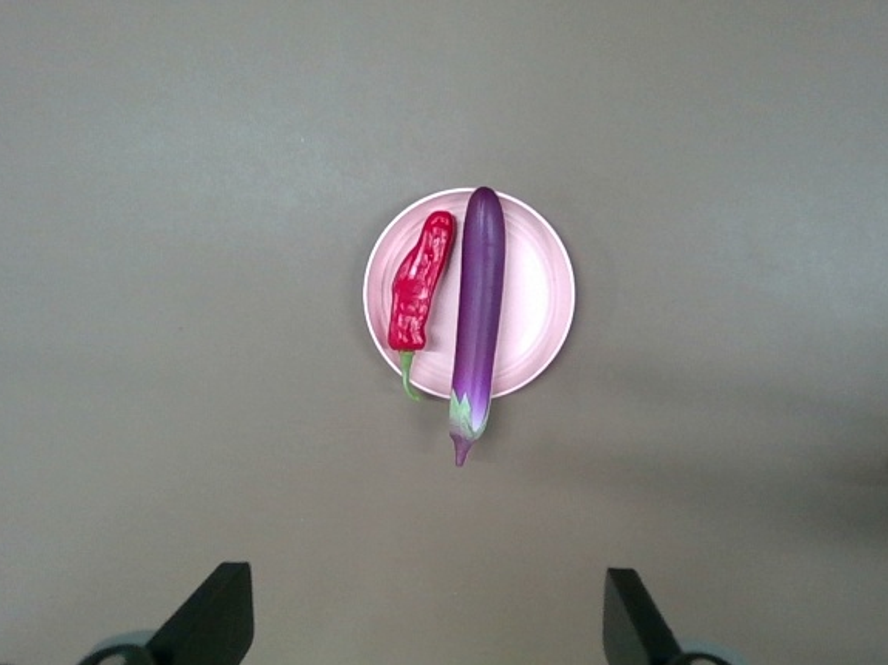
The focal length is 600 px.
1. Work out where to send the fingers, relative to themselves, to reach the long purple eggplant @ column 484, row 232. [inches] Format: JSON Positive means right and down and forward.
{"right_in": 1.0, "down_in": -6.2, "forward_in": 14.8}
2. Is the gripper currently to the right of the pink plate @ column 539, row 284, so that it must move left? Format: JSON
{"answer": false}
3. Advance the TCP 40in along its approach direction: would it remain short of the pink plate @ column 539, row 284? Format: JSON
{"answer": false}
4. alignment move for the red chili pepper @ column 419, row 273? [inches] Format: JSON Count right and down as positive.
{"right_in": -1.3, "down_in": -4.8}
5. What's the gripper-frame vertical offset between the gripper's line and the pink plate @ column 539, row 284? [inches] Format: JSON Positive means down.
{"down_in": -4.5}
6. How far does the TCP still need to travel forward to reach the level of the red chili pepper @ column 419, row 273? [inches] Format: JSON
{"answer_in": 15.7}
